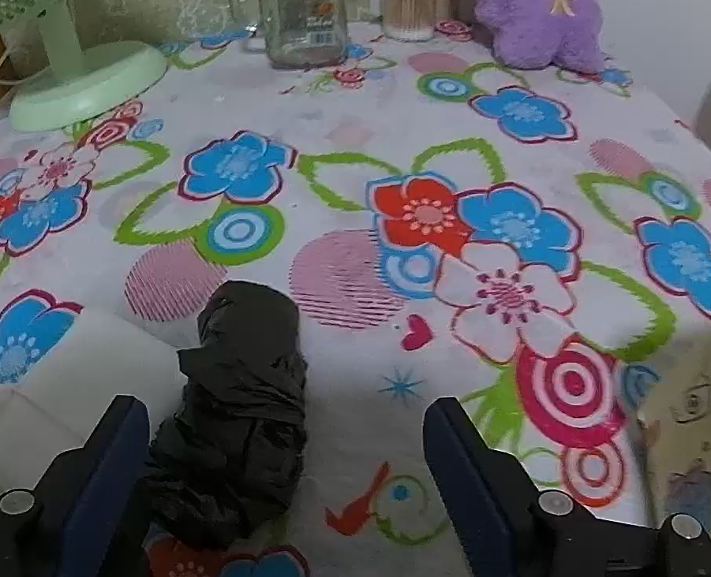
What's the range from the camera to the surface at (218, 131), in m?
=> It's 0.326 m away.
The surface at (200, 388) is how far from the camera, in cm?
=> Roughly 14.5 cm from the viewpoint.
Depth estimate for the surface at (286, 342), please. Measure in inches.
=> Looks like 7.1 in.
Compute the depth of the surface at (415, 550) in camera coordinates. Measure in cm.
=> Around 14.7 cm.
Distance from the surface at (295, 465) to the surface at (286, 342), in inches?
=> Just about 1.9 in.
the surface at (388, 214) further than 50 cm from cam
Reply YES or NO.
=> NO
